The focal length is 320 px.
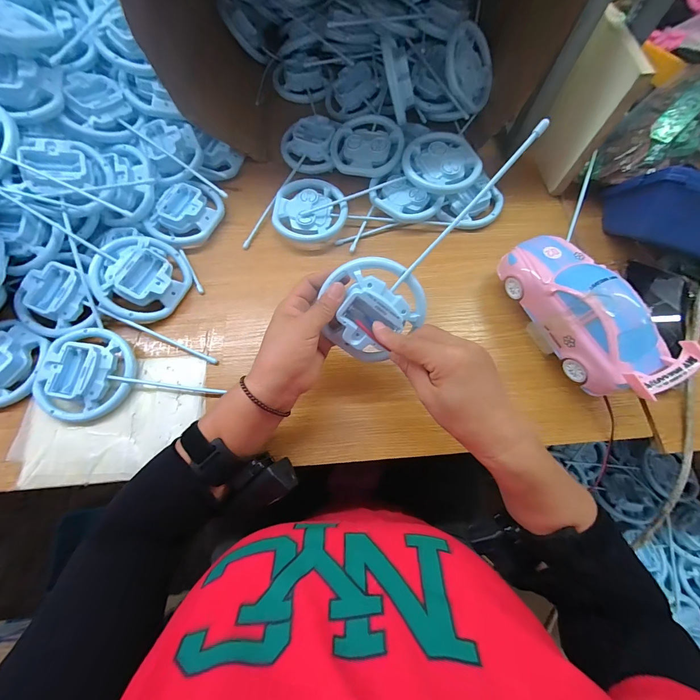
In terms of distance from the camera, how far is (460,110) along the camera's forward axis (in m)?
0.471

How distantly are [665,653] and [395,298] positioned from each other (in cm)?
33.2

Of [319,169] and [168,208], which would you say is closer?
[168,208]

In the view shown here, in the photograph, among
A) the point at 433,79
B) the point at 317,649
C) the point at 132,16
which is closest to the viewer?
the point at 317,649

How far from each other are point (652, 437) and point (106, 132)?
783 millimetres

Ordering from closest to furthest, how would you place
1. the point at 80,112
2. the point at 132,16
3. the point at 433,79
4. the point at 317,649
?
the point at 317,649 → the point at 132,16 → the point at 80,112 → the point at 433,79

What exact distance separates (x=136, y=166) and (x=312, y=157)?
23.6 cm

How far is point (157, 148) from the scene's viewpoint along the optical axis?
0.430 metres

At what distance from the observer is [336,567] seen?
220mm

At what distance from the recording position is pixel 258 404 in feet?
0.899

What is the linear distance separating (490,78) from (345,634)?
2.277 feet

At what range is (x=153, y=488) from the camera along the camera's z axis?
0.954 feet

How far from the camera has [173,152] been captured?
1.407 feet

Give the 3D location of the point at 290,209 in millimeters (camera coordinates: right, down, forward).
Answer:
(-82, -192, 436)

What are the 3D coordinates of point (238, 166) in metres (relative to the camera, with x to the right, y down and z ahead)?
(-0.171, -0.282, 0.489)

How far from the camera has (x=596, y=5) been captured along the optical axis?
347 mm

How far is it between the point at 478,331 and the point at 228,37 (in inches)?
23.78

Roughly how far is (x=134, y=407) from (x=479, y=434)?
35.9 cm

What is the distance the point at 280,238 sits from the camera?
1.482 ft

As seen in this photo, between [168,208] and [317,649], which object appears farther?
[168,208]

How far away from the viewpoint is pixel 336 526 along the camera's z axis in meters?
0.258

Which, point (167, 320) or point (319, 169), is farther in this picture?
point (319, 169)

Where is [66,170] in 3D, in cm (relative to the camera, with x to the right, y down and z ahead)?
(-33.1, -21.0, 37.2)
